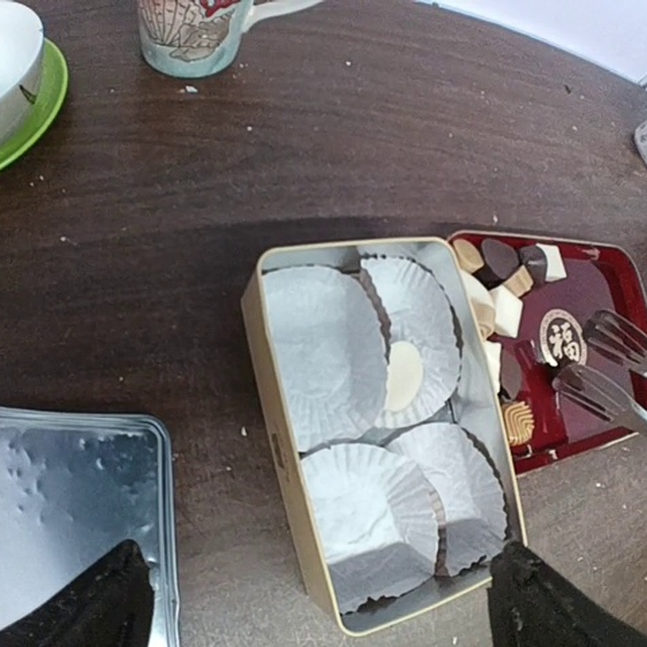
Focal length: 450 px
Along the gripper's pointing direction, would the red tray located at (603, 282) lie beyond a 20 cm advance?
yes
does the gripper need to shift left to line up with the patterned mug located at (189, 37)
yes
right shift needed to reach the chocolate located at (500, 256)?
yes
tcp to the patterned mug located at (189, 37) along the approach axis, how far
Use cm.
24.0 cm
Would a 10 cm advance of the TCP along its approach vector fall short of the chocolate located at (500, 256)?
yes
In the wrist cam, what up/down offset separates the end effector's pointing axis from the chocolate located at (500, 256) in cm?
up: 1.6 cm
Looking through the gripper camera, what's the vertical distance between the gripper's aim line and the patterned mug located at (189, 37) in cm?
up: 16.6 cm
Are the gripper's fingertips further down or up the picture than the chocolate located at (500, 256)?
down
